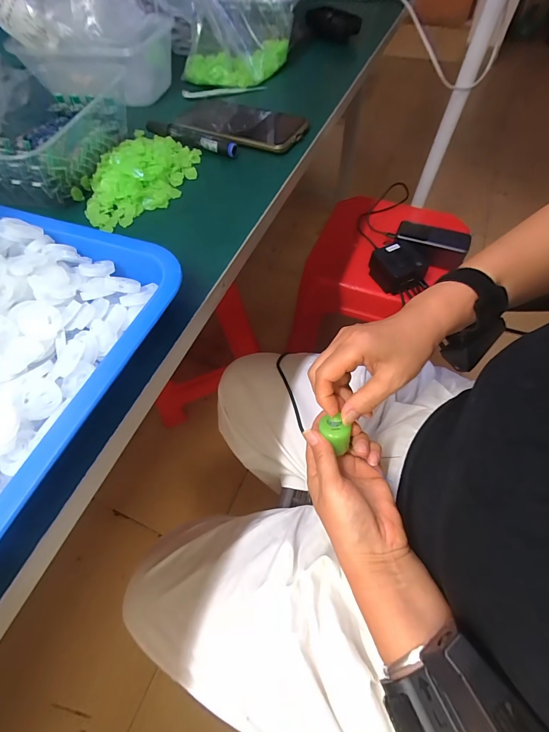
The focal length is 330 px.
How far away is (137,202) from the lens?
339mm

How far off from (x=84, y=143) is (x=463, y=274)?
1.420 feet

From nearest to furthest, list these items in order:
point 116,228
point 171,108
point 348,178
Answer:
point 116,228 < point 171,108 < point 348,178

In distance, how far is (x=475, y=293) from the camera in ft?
0.975

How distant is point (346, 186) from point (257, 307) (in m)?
0.892

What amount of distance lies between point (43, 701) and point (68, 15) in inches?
47.87

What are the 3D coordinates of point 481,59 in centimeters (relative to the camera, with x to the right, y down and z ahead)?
(45.1, -66.9, 71.0)

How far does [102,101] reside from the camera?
0.397 m

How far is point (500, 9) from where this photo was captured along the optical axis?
642 mm

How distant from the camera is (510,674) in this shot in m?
0.179

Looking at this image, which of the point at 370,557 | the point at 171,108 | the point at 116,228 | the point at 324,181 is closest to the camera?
the point at 370,557

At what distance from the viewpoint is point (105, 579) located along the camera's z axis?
0.819m

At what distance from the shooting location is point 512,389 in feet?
0.779

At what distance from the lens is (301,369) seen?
1.646 feet

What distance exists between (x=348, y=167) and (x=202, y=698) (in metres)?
1.814

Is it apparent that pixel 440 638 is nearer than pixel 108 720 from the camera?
Yes

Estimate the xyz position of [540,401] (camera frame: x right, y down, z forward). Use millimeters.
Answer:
(176, 23, 216)

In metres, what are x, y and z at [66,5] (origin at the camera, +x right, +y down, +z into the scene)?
(-0.242, -0.420, 0.379)

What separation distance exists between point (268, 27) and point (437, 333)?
0.552m

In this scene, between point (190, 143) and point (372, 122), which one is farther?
point (372, 122)

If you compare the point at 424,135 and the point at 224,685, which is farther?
the point at 424,135

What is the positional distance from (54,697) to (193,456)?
57.5cm

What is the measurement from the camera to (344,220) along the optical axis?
27.84 inches
